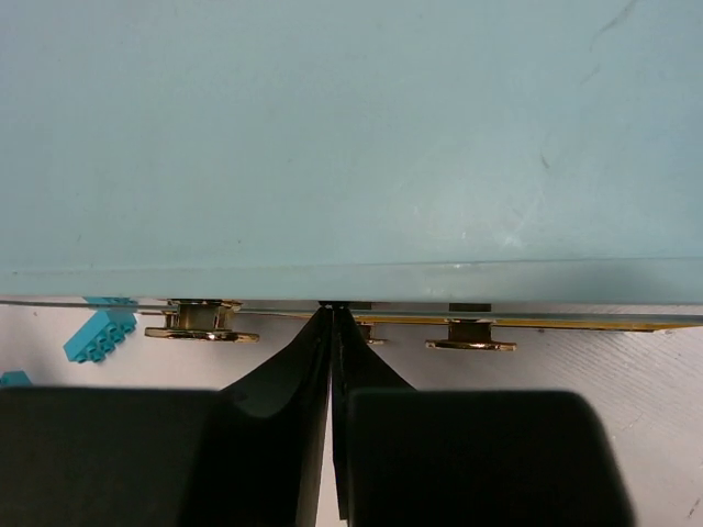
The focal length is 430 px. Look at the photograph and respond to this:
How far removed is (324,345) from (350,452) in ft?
0.260

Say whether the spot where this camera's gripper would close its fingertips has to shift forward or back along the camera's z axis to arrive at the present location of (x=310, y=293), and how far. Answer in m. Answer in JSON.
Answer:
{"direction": "back", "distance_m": 0.055}

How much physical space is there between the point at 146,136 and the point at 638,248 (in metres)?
0.127

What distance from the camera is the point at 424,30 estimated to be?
9.6 centimetres

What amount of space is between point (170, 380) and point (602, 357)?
357mm

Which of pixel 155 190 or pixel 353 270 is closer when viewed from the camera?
pixel 353 270

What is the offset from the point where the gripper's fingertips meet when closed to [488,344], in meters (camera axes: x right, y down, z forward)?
(0.063, 0.014, 0.029)

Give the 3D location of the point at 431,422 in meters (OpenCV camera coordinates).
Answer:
(0.006, 0.011, 0.032)

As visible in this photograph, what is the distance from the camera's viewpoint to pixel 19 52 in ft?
0.518

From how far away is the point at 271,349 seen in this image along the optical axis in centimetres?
36.5

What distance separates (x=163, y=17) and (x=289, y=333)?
10.43 inches

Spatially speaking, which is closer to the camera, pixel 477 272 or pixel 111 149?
pixel 477 272

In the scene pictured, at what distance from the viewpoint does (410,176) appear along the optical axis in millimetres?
92

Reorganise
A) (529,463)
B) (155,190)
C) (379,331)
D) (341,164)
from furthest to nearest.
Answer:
(379,331)
(155,190)
(341,164)
(529,463)

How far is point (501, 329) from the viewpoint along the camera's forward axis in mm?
299

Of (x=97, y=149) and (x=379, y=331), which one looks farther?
(x=379, y=331)

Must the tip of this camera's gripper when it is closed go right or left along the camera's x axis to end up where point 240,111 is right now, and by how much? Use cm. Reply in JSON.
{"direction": "left", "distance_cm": 2.3}

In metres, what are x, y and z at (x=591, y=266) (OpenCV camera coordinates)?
(0.042, -0.001, 0.075)

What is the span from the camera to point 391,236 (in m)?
0.091

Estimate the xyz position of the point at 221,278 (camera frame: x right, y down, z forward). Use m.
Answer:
(-0.032, 0.002, 0.104)

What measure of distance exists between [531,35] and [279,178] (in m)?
0.063

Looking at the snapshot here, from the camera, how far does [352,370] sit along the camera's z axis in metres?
0.089

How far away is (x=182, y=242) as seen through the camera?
0.114 meters

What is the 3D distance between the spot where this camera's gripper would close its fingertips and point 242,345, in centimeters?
25.0

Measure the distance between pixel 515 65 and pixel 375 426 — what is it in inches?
3.28

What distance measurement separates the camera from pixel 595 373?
27.3 centimetres

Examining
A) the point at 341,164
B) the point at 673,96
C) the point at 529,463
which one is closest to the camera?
the point at 529,463
